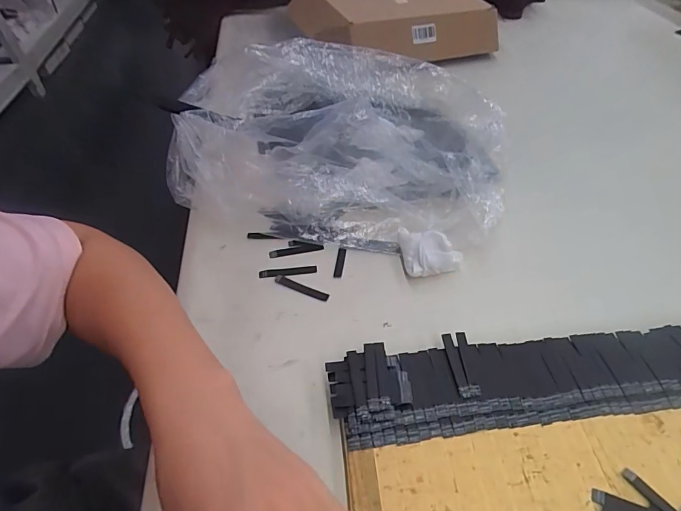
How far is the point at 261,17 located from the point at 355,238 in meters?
0.77

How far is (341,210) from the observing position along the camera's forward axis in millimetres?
481

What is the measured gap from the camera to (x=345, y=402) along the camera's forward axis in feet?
1.06

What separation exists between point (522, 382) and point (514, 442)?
0.05 meters

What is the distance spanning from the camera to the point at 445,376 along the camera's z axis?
0.34 meters

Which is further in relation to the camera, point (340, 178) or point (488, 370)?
point (340, 178)

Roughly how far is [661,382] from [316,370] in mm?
304

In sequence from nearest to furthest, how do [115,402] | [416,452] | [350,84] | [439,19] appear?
[416,452] < [350,84] < [115,402] < [439,19]

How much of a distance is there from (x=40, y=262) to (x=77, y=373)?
1.338 feet

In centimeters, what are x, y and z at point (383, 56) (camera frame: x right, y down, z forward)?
(6.7, -30.3, 62.1)

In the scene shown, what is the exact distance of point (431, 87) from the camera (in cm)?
60.4

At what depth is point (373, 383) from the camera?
33.4 cm

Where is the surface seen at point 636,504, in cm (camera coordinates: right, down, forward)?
(21.2, 17.8, 27.5)

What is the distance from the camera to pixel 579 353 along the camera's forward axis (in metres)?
0.36

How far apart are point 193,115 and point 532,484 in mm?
524

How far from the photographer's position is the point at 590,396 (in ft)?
1.08

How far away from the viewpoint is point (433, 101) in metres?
0.60

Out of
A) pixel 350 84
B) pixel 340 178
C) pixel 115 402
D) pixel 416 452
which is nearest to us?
pixel 416 452

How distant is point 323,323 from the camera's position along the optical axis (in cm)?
40.4

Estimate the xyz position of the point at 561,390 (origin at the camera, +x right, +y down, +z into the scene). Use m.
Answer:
(0.187, 0.114, 0.332)

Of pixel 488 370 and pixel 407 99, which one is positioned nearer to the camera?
pixel 488 370

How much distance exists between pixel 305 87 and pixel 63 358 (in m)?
0.53
